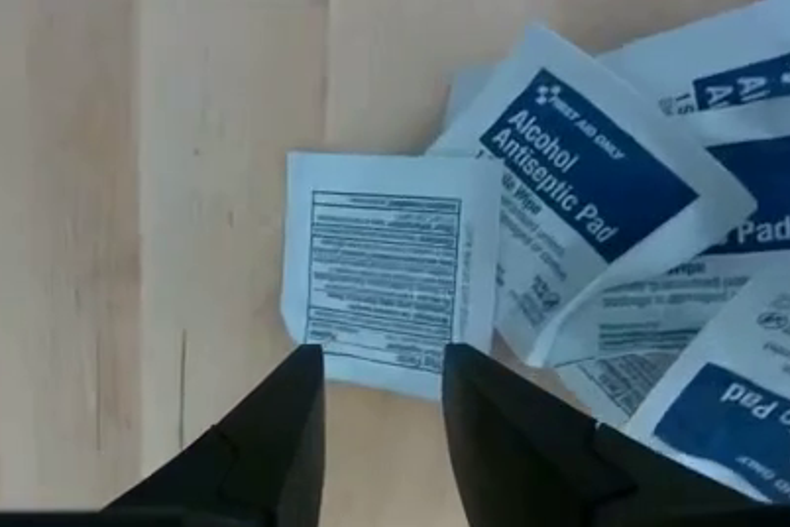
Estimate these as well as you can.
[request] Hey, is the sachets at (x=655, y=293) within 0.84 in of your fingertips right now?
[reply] Nope.
